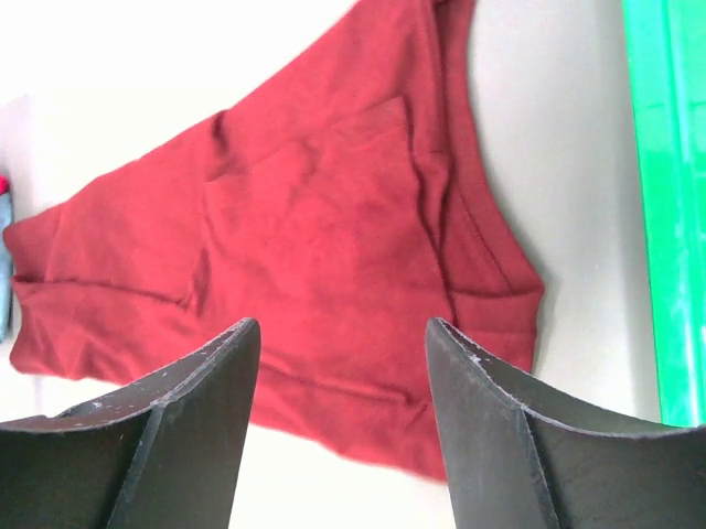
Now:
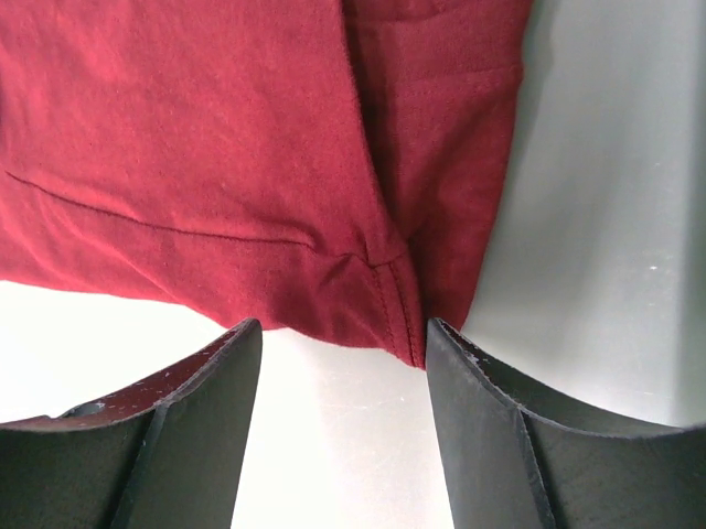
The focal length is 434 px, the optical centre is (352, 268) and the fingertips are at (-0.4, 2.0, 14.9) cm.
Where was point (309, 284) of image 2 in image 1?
[401, 425]
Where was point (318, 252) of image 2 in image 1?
[408, 404]
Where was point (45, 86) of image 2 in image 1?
[243, 287]
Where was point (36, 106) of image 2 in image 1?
[233, 297]
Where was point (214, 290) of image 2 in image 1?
[337, 428]
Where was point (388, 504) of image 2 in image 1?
out of view
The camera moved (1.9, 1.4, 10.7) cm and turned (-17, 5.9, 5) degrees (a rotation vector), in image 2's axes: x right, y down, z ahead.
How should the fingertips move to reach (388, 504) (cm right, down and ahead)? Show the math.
Match in image 1: out of view, so can't triangulate
Depth ≈ 19.8 cm
Right of the camera = (x - centre x) × depth / focal length = (388 - 352) × 19.8 / 434 = 1.6 cm
Down from the camera = (y - centre y) × depth / focal length = (504 - 268) × 19.8 / 434 = 10.8 cm
Offset = (right, down, depth) - fingertips = (1.6, 10.8, 19.8) - (-0.4, 2.0, 14.9) = (2.0, 8.8, 4.9) cm
If I closed now, would that point be between the fingertips? no
